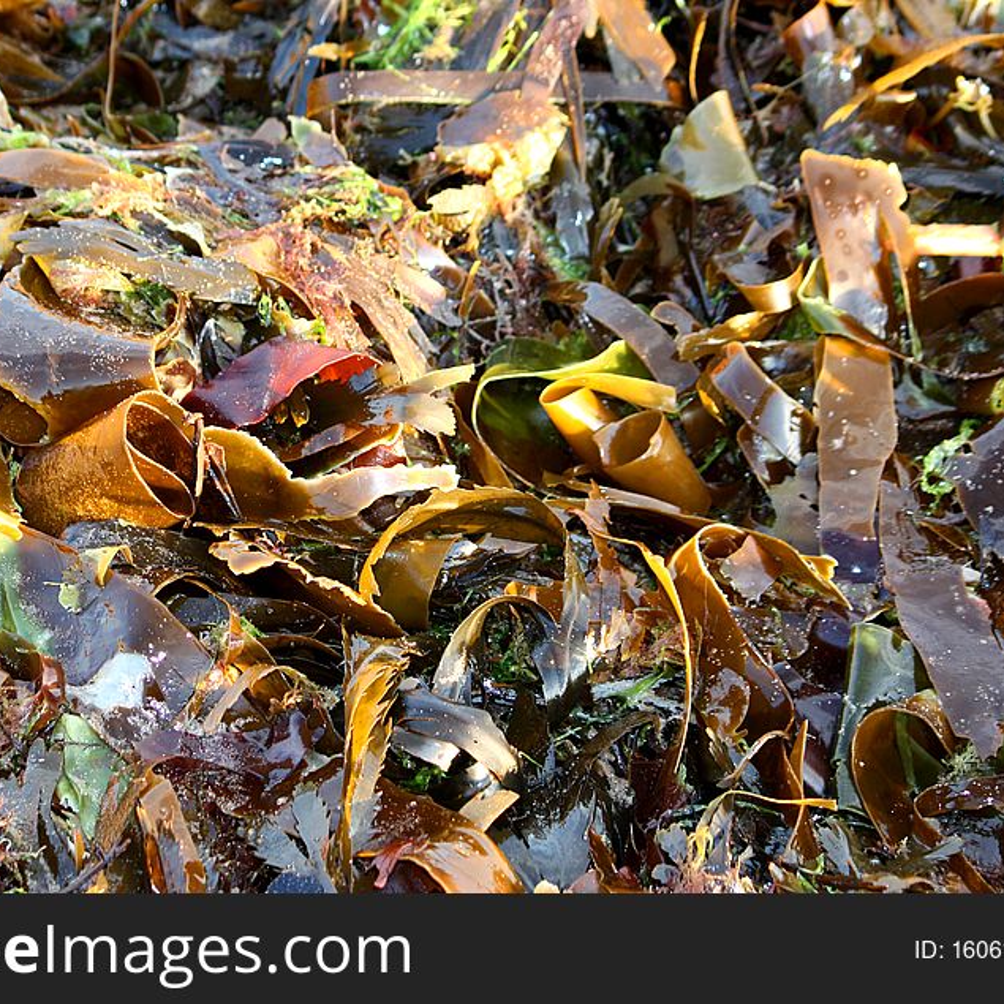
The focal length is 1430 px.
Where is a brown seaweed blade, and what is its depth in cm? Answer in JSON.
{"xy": [946, 626], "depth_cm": 91.4}
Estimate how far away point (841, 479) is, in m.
0.991
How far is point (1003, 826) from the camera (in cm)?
85.6
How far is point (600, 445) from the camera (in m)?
1.018
